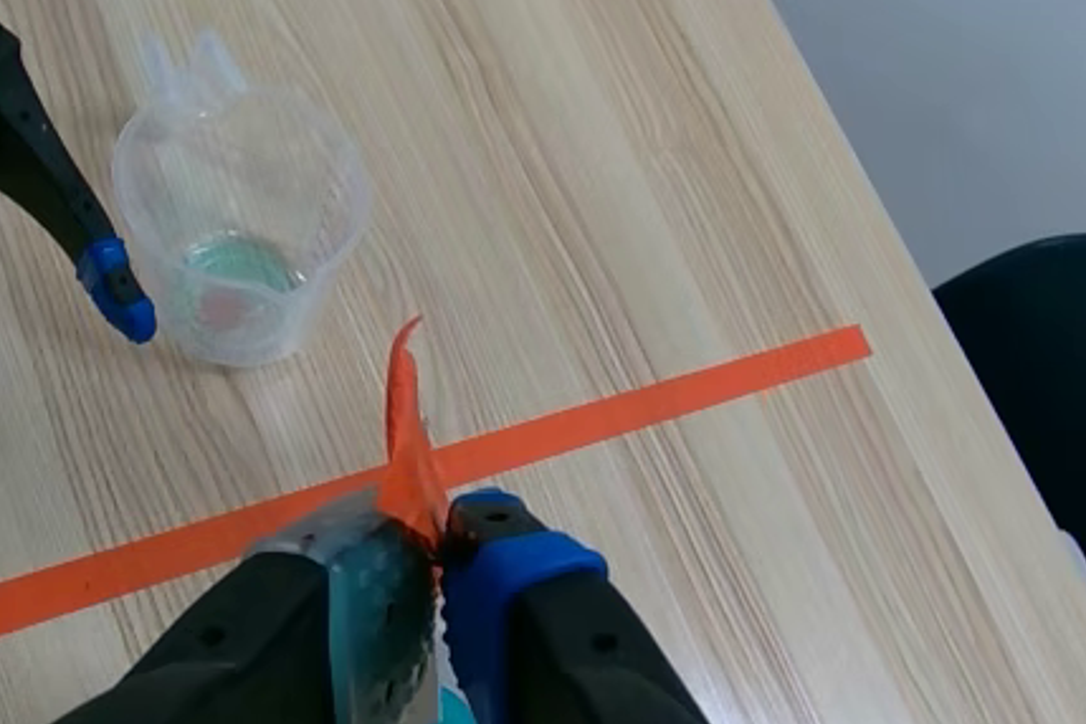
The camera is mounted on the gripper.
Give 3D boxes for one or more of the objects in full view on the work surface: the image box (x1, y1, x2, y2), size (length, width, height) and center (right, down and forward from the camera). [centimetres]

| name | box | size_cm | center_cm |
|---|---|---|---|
| clear plastic measuring cup | [111, 30, 370, 367] | [13.9, 9.7, 7.8] | [-12.6, -7.1, 43.5] |

